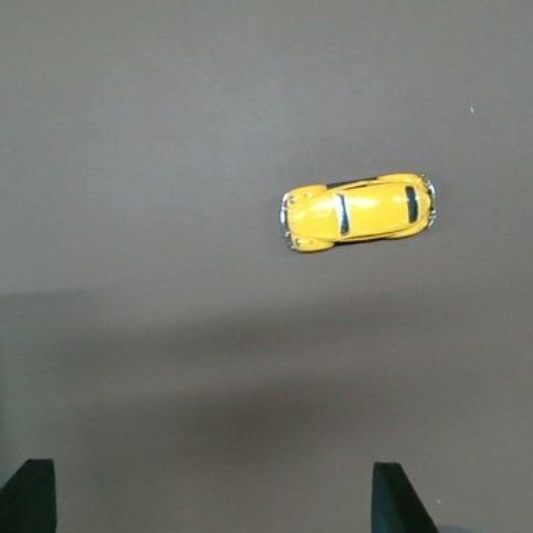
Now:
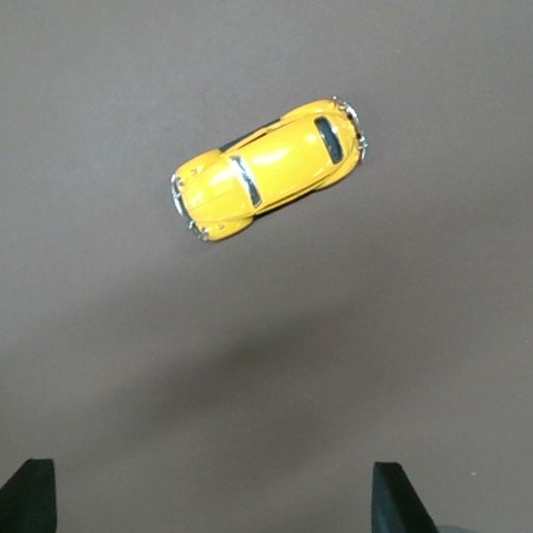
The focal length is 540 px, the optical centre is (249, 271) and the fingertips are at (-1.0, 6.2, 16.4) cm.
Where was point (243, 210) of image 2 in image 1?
[332, 235]
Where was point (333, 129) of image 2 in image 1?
[416, 198]
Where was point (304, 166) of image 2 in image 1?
[386, 218]
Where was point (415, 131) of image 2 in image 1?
[474, 218]
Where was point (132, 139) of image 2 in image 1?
[263, 157]
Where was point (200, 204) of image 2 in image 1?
[300, 221]
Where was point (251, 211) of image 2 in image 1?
[337, 238]
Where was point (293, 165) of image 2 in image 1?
[379, 214]
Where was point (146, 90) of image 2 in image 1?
[286, 126]
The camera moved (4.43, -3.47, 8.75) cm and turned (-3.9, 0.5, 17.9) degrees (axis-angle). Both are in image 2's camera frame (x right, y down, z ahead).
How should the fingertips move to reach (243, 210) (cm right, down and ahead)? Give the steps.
Same point in image 1: (332, 235)
Lens distortion: small
Corrected for the turn = (332, 235) rotated by (3.9, -0.5, -17.9) degrees = (307, 175)
Disparity in x = 307 - 243 = 64 px
Pixels from centre = 307 - 249 = 58 px
Depth = (focal length * move right - pixels from centre * move ahead) / disparity = (540 * 4.43 - 58 * 8.75) / 64 = (2392.2 - 507.5) / 64 = 1884.7 / 64 = 29.4 cm
Right of the camera = (x - centre x) * depth / focal length = (243 - 249) * 29.4 / 540 = -0.3 cm
Down from the camera = (y - centre y) * depth / focal length = (210 - 271) * 29.4 / 540 = -3.3 cm
From the fingertips = (right, down, depth) - fingertips = (-0.3, -3.3, 29.4) - (-1.0, 6.2, 16.4) = (0.7, -9.5, 13.0) cm
Between the fingers? no
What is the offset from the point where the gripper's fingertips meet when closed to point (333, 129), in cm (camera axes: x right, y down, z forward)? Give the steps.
Same point in image 1: (416, 198)
Lens distortion: small
Corrected for the turn = (416, 198) rotated by (3.9, -0.5, -17.9) degrees = (377, 113)
Disparity in x = 377 - 333 = 44 px
Pixels from centre = 377 - 249 = 128 px
Depth = (focal length * move right - pixels from centre * move ahead) / disparity = (540 * 4.43 - 128 * 8.75) / 44 = (2392.2 - 1120) / 44 = 1272.2 / 44 = 28.9 cm
Right of the camera = (x - centre x) * depth / focal length = (333 - 249) * 28.9 / 540 = 4.5 cm
Down from the camera = (y - centre y) * depth / focal length = (129 - 271) * 28.9 / 540 = -7.6 cm
From the fingertips = (right, down, depth) - fingertips = (4.5, -7.6, 28.9) - (-1.0, 6.2, 16.4) = (5.5, -13.8, 12.5) cm
Between the fingers? no
